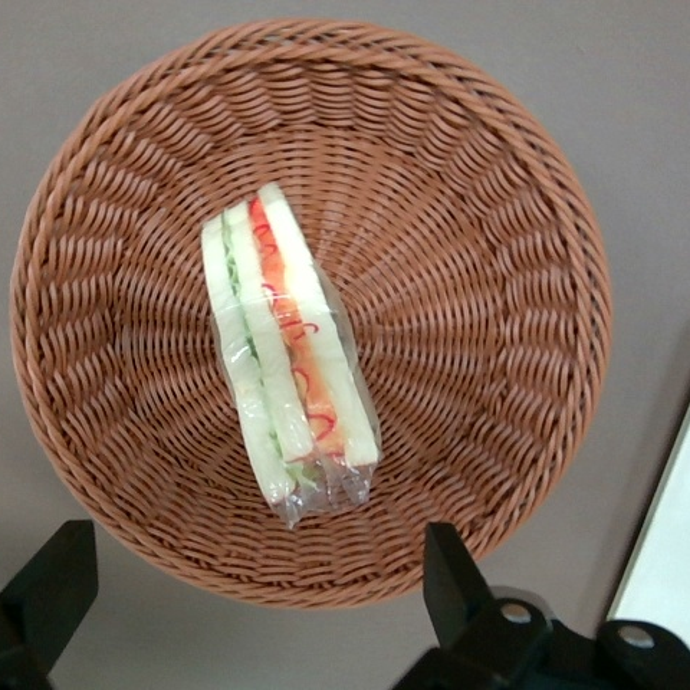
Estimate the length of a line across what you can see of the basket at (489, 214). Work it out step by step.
Real size ≈ 28.8 cm
Edges: (40, 441), (577, 183)
Size in pixels = √((577 − 40)² + (441 − 183)²) = 596 px
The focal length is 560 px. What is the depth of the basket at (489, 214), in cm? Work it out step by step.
Distance = focal length × real size ÷ size in pixels = 560 × 28.8 ÷ 596 = 27.1 cm
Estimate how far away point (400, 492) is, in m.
0.332
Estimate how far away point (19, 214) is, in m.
0.313
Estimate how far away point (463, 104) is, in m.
0.240
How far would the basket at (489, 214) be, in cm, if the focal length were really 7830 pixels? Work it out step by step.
Distance = focal length × real size ÷ size in pixels = 7830 × 28.8 ÷ 596 = 378.4 cm
